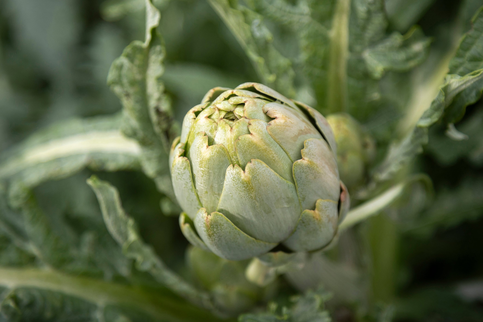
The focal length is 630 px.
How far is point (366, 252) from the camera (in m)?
0.416
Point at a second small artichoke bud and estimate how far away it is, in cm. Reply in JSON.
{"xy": [226, 281], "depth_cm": 38.0}
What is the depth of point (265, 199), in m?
0.298
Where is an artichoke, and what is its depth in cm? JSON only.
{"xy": [256, 175], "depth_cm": 29.5}
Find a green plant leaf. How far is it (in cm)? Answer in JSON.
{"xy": [138, 246], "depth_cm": 35.6}
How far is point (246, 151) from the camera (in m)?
0.296
